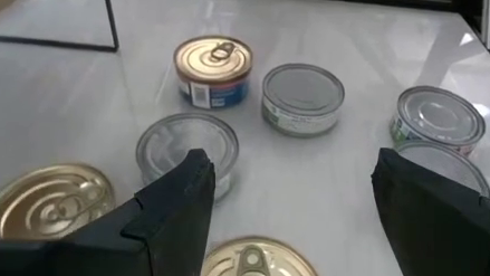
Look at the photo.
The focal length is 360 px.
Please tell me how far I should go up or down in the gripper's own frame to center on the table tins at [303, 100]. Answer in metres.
0.06 m down
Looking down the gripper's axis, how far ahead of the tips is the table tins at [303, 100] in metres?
approx. 0.25 m
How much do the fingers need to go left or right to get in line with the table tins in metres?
0.03 m to the right
